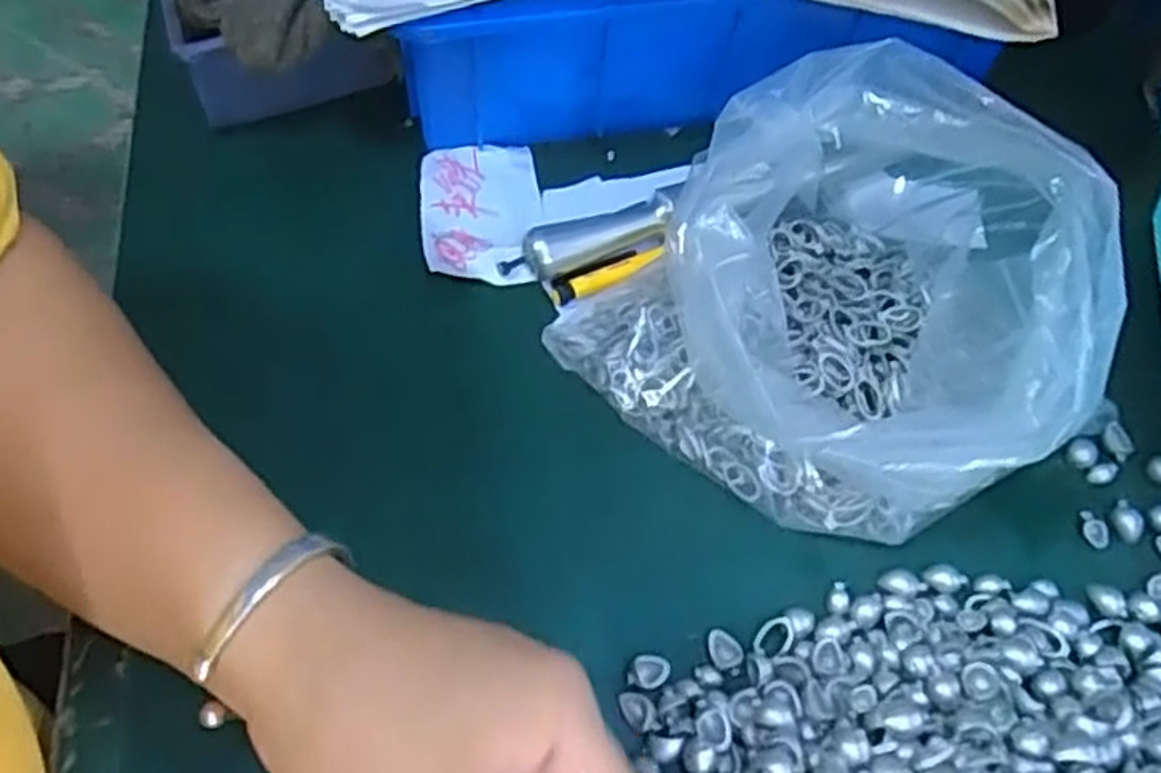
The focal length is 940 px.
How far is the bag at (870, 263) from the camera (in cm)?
32.5
